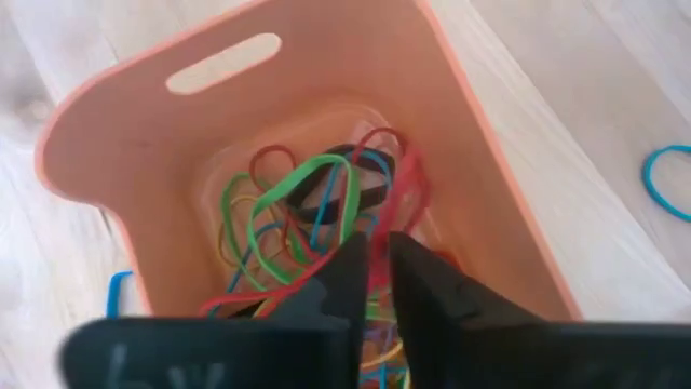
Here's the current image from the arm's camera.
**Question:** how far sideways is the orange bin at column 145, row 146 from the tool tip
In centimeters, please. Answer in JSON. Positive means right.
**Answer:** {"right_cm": -9.7}

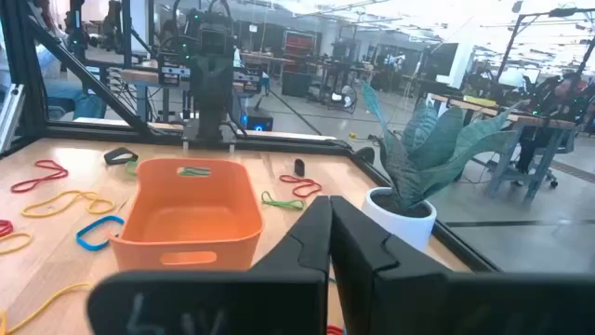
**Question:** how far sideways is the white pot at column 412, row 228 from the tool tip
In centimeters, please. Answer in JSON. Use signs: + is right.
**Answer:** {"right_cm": 13.6}

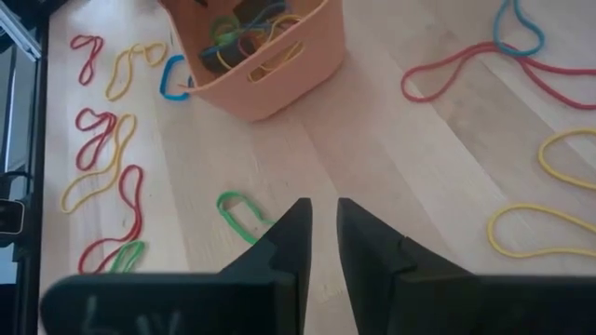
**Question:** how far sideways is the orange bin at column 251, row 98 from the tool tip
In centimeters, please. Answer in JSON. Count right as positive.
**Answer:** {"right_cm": -4.6}

